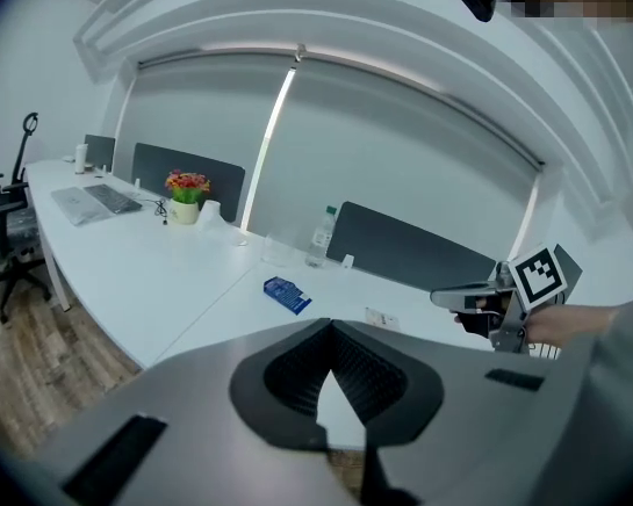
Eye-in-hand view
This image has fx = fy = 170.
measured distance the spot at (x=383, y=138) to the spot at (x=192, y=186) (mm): 909
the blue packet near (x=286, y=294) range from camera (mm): 427
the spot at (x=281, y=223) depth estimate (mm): 982
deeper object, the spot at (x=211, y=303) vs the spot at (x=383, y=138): spot at (x=383, y=138)
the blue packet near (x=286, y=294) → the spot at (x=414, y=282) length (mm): 549
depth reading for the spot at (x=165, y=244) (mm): 430
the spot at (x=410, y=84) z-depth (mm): 598
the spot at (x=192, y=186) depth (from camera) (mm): 556
